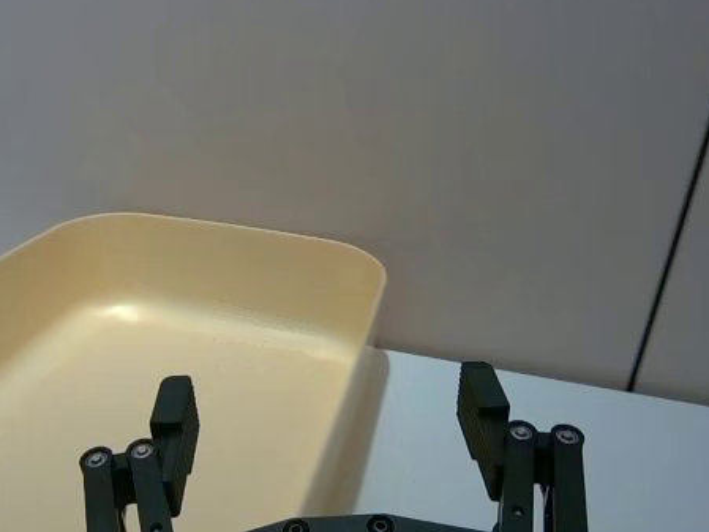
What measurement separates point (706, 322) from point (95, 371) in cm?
41.8

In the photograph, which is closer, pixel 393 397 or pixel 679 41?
pixel 679 41

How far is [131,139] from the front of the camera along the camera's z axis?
0.448m

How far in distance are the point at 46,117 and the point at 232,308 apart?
202 mm

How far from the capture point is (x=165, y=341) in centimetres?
45.6

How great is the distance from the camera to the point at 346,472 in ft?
1.182

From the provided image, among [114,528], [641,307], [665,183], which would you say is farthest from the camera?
[641,307]

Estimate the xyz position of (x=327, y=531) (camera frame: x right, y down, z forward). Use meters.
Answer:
(-0.005, 0.049, 0.116)

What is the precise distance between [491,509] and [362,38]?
0.291 metres

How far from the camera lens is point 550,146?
0.400m

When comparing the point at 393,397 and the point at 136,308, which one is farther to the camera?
the point at 136,308

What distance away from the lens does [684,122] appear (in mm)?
382

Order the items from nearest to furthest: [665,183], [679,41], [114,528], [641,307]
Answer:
[114,528]
[679,41]
[665,183]
[641,307]

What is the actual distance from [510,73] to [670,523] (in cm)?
27.7

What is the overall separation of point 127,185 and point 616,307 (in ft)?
1.204

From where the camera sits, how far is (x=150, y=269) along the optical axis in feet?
1.552

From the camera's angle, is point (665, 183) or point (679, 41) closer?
point (679, 41)

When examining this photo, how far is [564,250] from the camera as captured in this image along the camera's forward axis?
1.403 ft

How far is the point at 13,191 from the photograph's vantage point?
1.597 feet

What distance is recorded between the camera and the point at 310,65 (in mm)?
404

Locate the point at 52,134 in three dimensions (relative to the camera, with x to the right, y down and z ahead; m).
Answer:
(-0.231, -0.100, 0.458)

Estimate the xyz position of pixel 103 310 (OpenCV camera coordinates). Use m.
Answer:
(-0.197, 0.035, 0.476)

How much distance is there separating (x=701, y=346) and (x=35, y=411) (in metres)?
0.445
